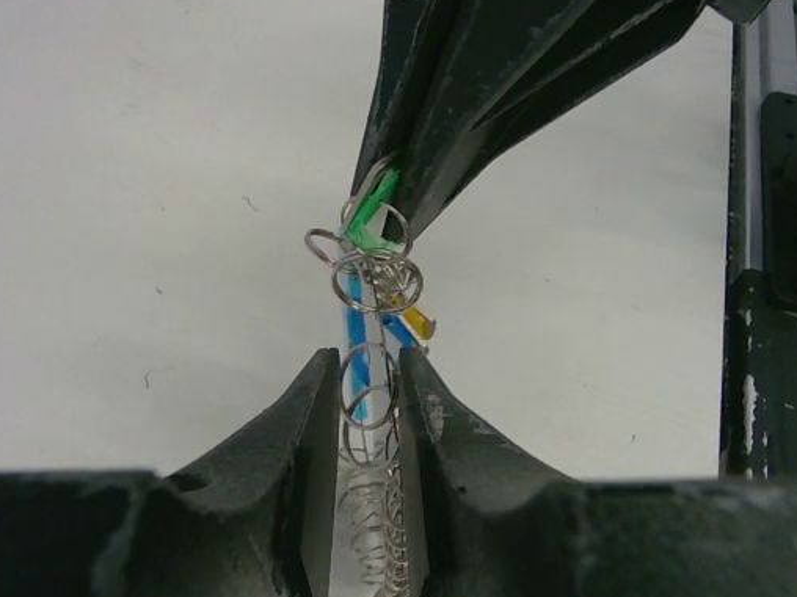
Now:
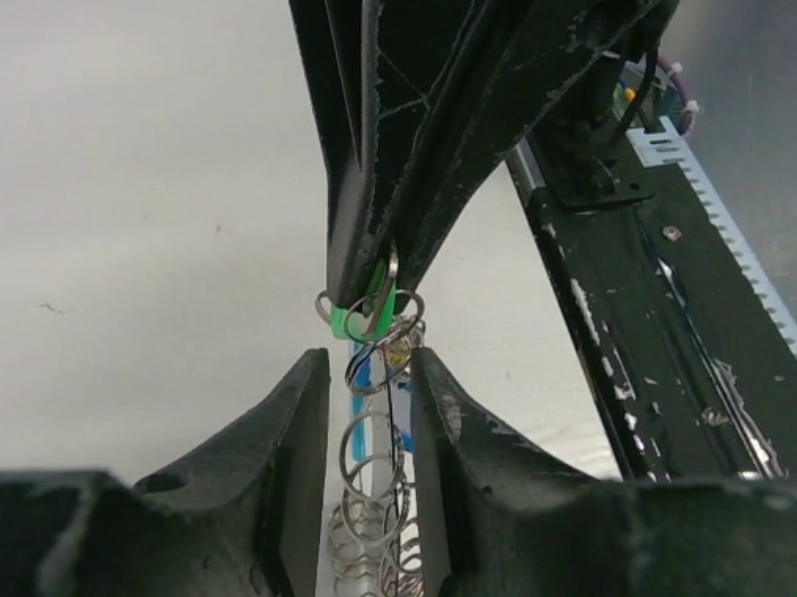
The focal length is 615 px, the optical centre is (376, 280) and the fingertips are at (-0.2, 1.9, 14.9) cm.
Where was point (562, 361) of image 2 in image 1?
[699, 451]
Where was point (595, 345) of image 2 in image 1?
[744, 453]
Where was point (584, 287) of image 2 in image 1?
[759, 389]
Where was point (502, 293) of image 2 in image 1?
[664, 358]
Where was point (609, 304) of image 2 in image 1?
[780, 419]
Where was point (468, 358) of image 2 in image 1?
[598, 405]
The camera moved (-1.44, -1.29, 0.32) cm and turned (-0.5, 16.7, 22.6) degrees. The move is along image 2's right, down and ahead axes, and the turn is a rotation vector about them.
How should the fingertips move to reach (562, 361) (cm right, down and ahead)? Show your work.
Same point in image 1: (699, 451)
Lens distortion: small, but the parallax is too slight for a reliable depth
Depth by eye ≈ 35.6 cm
Right of the camera = (x − centre x) × depth / focal length = (562 − 376) × 35.6 / 615 = 10.8 cm
Down from the camera = (y − centre y) × depth / focal length = (361 − 280) × 35.6 / 615 = 4.7 cm
From the fingertips = (right, down, depth) − fingertips = (10.8, 4.7, 35.6) − (-0.2, 1.9, 14.9) = (11.0, 2.8, 20.7) cm
Is that point where the fingertips would close? no
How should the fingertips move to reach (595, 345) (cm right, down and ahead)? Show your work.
Same point in image 1: (744, 453)
Lens distortion: small, but the parallax is too slight for a reliable depth
Depth by eye ≈ 36.1 cm
Right of the camera = (x − centre x) × depth / focal length = (595 − 376) × 36.1 / 615 = 12.9 cm
Down from the camera = (y − centre y) × depth / focal length = (345 − 280) × 36.1 / 615 = 3.8 cm
From the fingertips = (right, down, depth) − fingertips = (12.9, 3.8, 36.1) − (-0.2, 1.9, 14.9) = (13.1, 1.9, 21.2) cm
Is that point where the fingertips would close? no
